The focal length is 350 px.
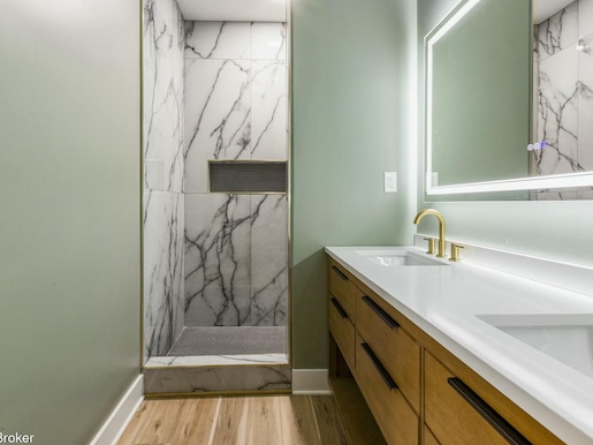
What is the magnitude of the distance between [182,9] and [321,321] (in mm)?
2631

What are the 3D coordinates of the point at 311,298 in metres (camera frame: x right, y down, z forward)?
(0.08, 0.42, 2.02)

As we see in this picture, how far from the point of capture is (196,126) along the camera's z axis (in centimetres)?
296

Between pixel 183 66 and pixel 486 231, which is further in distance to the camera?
pixel 183 66

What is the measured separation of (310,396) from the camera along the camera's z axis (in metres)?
2.00

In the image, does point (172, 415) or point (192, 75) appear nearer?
point (172, 415)

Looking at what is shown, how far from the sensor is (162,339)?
7.66 ft

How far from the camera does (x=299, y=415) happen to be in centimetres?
180

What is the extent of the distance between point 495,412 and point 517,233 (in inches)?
35.2

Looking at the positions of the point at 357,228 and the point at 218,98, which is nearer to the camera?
the point at 357,228

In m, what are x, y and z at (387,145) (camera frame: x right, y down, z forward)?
(0.51, -0.44, 2.05)

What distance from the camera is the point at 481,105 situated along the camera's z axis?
1.53 metres

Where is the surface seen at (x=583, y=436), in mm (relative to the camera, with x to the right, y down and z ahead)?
(316, 236, 421)

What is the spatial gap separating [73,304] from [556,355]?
1369mm

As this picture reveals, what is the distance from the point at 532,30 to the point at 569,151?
0.44 metres

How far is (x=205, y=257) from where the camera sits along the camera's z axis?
3.02 metres

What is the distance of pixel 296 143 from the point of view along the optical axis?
77.8 inches

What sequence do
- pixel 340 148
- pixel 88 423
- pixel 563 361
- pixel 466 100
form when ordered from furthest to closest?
pixel 340 148, pixel 466 100, pixel 88 423, pixel 563 361

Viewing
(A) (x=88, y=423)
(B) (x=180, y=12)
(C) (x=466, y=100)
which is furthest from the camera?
(B) (x=180, y=12)

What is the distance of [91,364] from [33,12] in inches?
47.2

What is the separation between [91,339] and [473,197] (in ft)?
5.44

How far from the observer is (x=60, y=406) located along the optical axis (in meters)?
1.11

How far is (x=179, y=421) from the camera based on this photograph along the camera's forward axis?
5.64 ft
